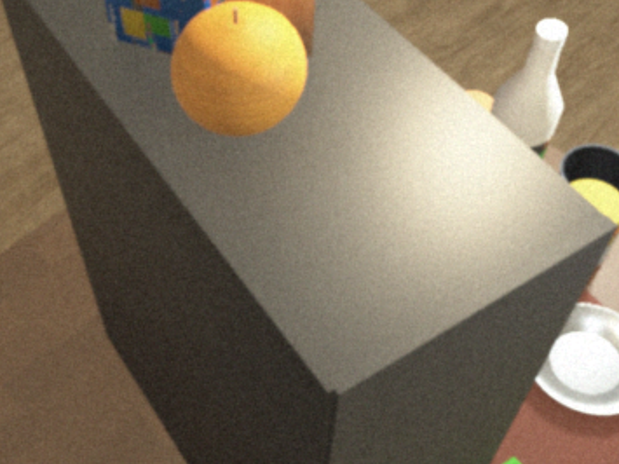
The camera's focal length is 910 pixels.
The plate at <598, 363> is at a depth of 45 inches.
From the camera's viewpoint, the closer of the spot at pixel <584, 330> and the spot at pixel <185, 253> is the spot at pixel <185, 253>.
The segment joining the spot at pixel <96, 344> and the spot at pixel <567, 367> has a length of 22 inches.
